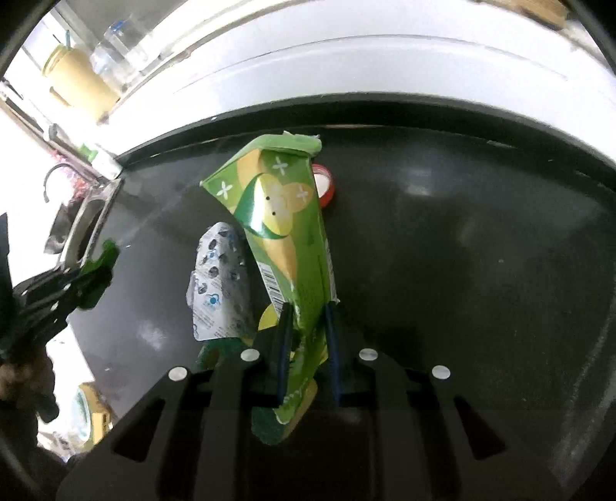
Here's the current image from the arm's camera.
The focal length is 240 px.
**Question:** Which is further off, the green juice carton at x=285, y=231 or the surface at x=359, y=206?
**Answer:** the surface at x=359, y=206

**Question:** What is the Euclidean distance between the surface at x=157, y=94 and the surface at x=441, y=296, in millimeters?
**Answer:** roughly 485 mm

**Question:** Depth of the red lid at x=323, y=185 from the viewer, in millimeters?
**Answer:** Depth: 217 mm.

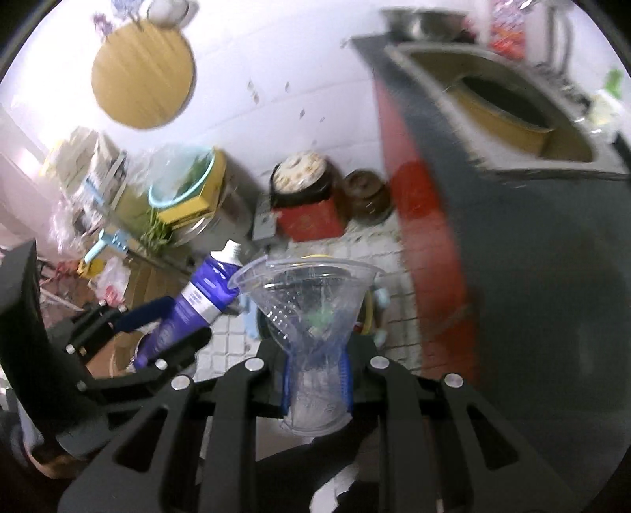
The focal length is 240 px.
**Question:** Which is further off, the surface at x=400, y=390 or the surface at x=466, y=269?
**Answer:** the surface at x=466, y=269

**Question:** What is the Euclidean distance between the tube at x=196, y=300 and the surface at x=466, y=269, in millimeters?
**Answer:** roughly 220 mm

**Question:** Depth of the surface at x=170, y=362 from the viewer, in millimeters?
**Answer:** Depth: 121 mm.

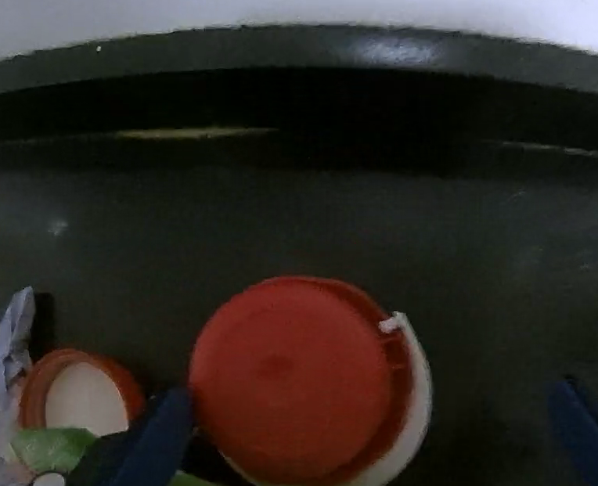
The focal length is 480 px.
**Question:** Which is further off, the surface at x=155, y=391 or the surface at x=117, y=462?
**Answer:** the surface at x=155, y=391

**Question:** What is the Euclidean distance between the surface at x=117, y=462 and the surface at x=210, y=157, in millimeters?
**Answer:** roughly 128 mm

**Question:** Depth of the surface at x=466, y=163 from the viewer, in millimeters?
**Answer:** Depth: 170 mm.

